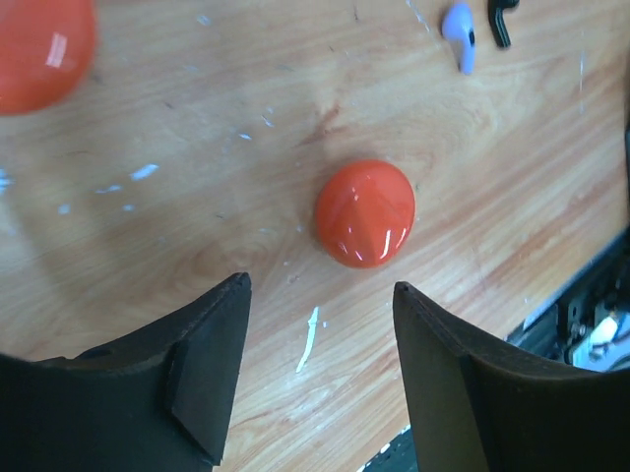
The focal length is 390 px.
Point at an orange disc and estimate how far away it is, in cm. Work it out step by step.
Location: (366, 206)
Edges: (365, 160), (365, 267)
Apparent size = 267 - 160 = 107 px
True size ≈ 4.6 cm
Distance from the camera = focal length × true size / apparent size = 390 × 4.6 / 107 = 16.8 cm
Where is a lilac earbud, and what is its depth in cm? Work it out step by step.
Location: (458, 29)
Edges: (448, 40), (474, 37)
Apparent size = √((474 - 448)² + (40 - 37)²) = 26 px
True size ≈ 1.2 cm
Distance from the camera = focal length × true size / apparent size = 390 × 1.2 / 26 = 18.0 cm
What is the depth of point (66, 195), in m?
0.12
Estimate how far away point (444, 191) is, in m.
0.21
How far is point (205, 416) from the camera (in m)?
0.10
